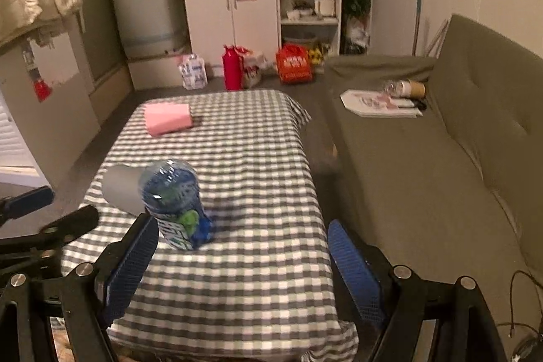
The span of the pink box at (164, 118) from edge to edge is 6.0 cm.
Checking the bottle at (169, 189) against the pink box at (164, 118), the one with less depth is the bottle.
Taking depth into account, the pink box at (164, 118) and the bottle at (169, 189) are 27.4 cm apart.
